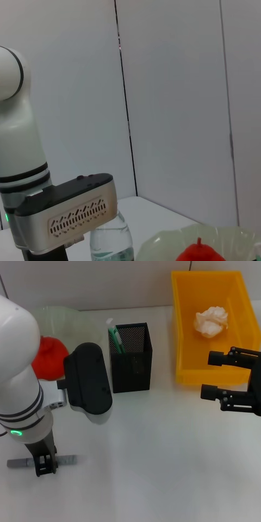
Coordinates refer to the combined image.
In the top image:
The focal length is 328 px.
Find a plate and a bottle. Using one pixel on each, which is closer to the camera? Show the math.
Plate: pixel (168, 242), depth ≈ 57.3 cm
Bottle: pixel (111, 245), depth ≈ 44.4 cm
Compare the depths: 44.4 < 57.3
Answer: bottle
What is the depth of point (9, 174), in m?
0.348
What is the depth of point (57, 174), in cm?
92.2
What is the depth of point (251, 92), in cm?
56.8
